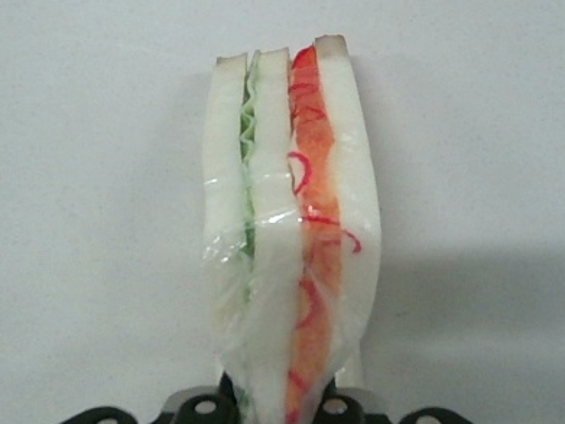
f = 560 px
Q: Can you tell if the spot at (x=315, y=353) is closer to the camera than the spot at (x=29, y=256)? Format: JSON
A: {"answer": true}
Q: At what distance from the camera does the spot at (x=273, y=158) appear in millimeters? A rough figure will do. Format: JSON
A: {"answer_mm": 148}
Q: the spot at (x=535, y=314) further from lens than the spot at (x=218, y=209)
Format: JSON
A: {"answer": true}
